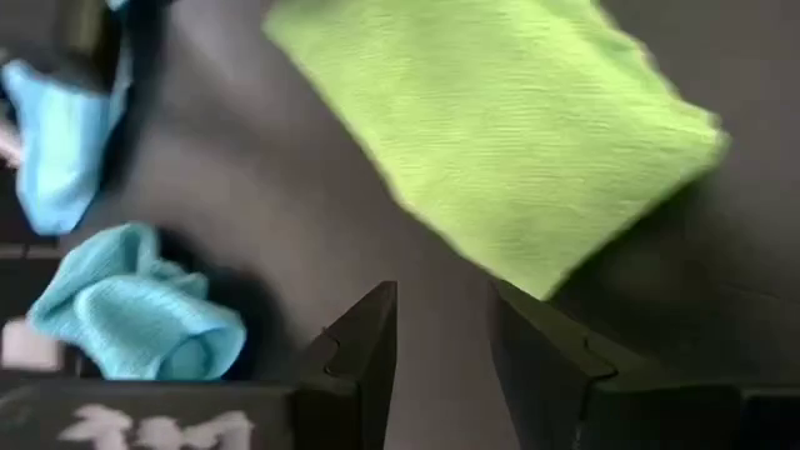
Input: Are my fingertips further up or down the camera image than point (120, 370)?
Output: Up
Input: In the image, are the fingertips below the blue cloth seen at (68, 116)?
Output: Yes
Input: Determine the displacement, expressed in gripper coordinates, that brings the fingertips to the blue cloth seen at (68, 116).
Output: 28.7 centimetres to the left, then 2.7 centimetres up, then 24.5 centimetres forward
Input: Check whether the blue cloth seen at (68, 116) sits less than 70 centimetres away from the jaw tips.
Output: Yes
